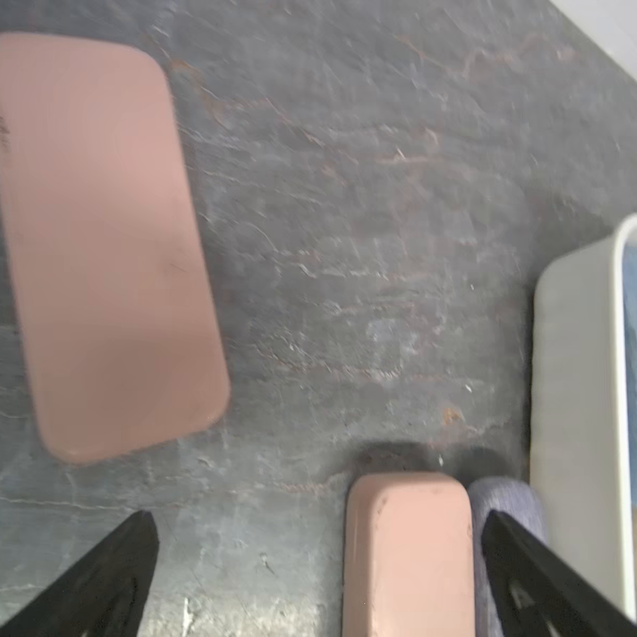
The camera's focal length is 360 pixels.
The fingertips would come level with the pink case at <407, 552> after a forward move of 50 millimeters.
For a straight-on approach to the pink case at <407, 552>, shift the end effector 44 millimeters to the right and 92 millimeters down.
